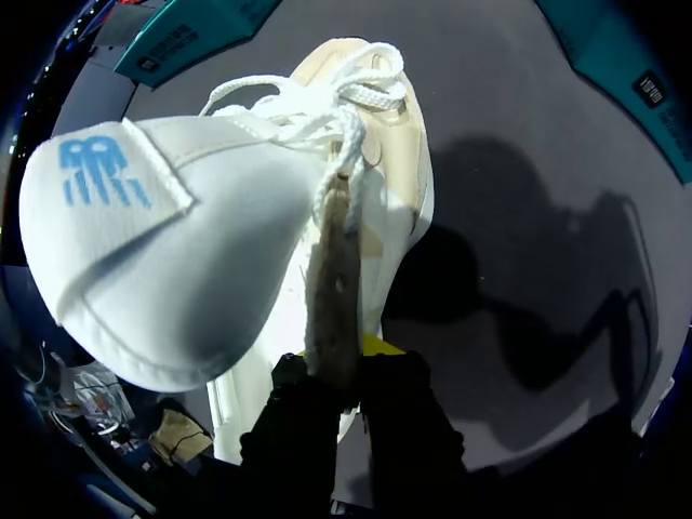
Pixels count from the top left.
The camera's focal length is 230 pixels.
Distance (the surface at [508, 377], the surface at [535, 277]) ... 0.084 m
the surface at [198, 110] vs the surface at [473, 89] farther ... the surface at [198, 110]
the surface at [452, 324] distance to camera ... 0.146 m
